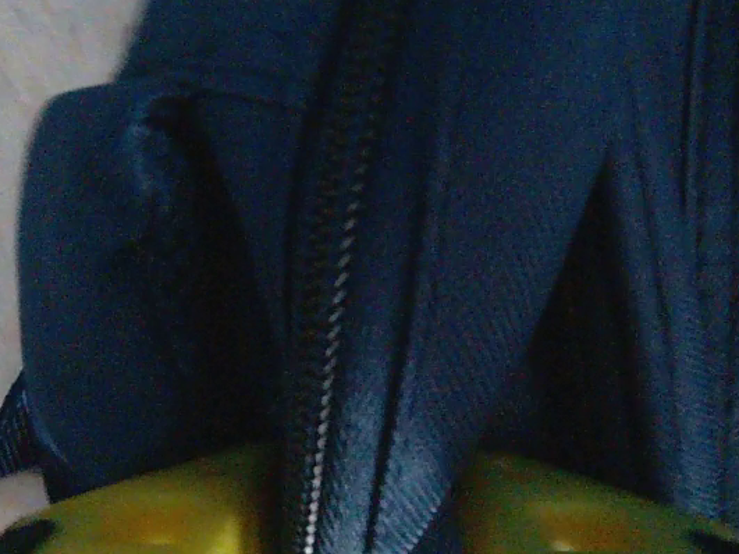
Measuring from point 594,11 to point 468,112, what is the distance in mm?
23

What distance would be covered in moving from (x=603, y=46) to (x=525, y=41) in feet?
0.041

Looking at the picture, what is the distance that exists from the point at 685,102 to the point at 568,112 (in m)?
0.030

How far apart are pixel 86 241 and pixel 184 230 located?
16 mm

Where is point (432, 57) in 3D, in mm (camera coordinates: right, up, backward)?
(8, 27, -66)

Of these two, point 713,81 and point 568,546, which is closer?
point 568,546

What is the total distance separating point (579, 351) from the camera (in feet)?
0.277

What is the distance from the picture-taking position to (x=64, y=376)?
86mm

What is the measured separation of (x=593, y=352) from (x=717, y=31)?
5.6 cm

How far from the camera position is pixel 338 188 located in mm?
66

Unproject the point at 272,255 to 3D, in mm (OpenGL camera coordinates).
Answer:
(-14, 3, -75)

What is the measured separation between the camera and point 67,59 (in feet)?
0.316

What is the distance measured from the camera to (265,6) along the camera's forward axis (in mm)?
79

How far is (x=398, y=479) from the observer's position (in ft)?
0.232

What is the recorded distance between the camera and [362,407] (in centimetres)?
6.7

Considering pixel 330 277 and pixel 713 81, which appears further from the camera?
pixel 713 81

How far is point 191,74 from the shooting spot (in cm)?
8.4

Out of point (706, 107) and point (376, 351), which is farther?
point (706, 107)

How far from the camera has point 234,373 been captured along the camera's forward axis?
0.085 meters

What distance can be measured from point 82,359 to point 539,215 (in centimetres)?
7.2

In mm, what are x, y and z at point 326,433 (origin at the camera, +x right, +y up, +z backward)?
(-5, -19, -67)
